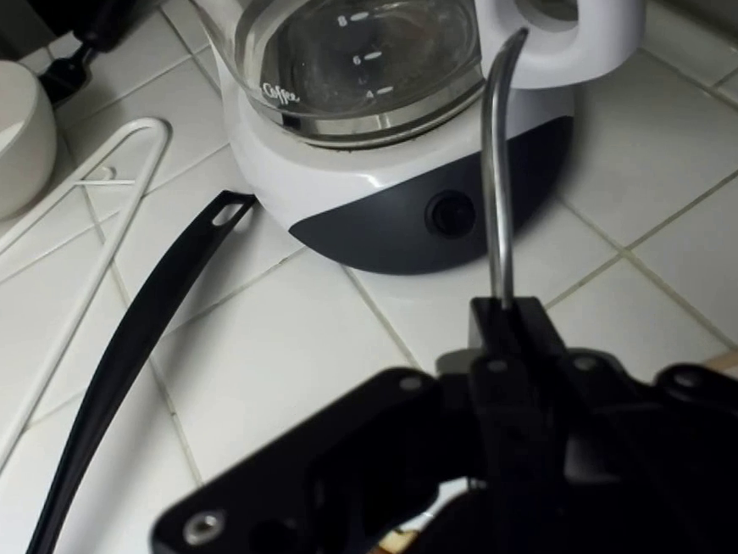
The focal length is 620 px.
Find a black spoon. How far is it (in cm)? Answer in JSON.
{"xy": [138, 334], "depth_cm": 29.7}
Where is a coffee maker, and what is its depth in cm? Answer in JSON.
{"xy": [408, 165], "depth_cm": 29.0}
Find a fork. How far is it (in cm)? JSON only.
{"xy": [498, 165], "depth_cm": 18.0}
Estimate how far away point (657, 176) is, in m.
0.313
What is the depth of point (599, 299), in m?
0.285
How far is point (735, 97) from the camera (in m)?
0.328
